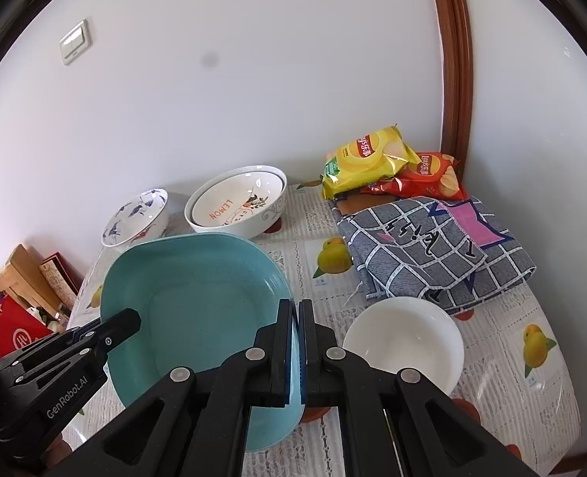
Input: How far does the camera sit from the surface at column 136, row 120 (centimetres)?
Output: roughly 39.5 cm
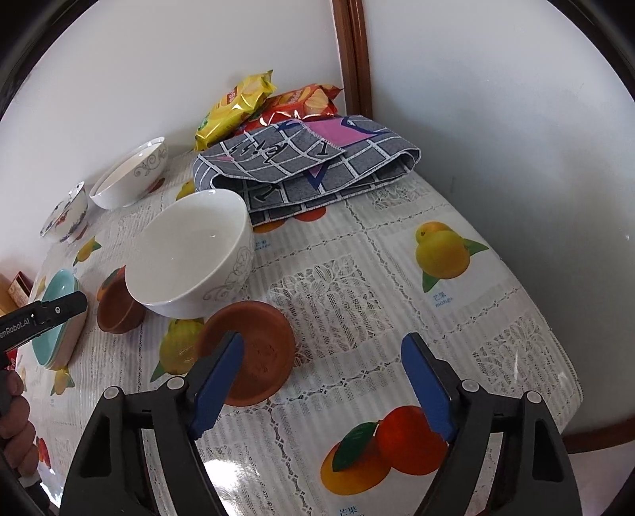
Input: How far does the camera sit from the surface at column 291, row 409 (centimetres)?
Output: roughly 14.5 cm
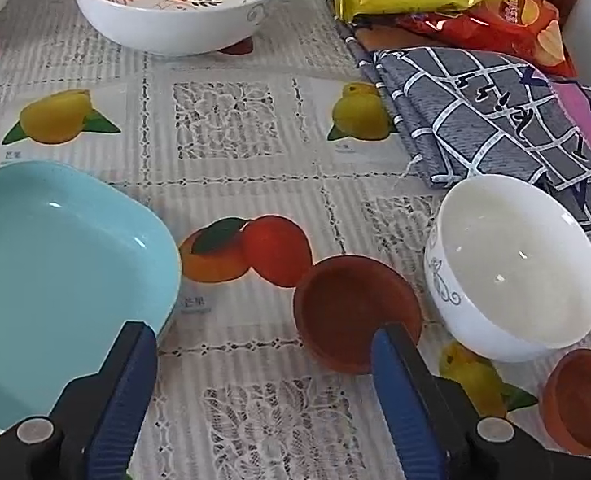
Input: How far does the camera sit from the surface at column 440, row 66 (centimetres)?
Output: roughly 40.5 cm
